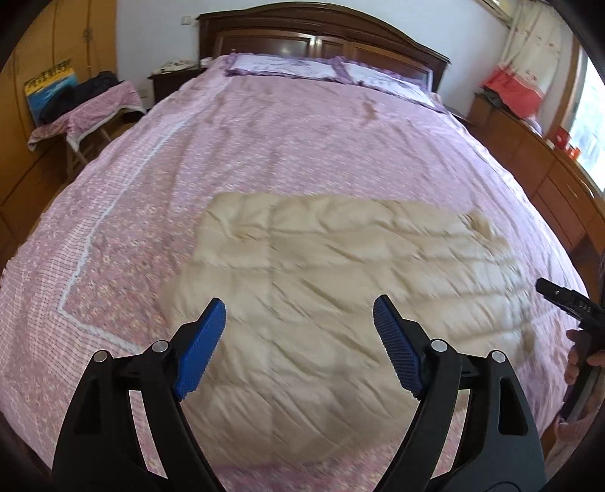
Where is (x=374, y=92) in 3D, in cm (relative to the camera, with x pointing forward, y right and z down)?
(101.6, 41.1, -81.3)

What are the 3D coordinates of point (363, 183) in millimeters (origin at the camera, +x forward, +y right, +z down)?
(404, 118, -107)

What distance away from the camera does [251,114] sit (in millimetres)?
586

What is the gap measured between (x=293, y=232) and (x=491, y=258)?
273 millimetres

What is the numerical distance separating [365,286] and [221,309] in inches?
4.96

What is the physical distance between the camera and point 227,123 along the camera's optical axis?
0.536 metres

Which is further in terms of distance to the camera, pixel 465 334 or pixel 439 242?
pixel 439 242

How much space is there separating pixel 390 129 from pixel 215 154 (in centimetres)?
53.7

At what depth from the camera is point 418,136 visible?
657 millimetres

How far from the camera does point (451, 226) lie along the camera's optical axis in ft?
0.830

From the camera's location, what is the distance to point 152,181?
0.340 m

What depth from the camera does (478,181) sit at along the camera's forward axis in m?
0.531

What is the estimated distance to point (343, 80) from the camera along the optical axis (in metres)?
1.060

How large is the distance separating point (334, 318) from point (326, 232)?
0.299ft

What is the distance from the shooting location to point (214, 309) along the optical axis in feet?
0.331

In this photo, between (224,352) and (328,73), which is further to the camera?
(328,73)

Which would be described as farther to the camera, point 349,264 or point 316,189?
point 316,189

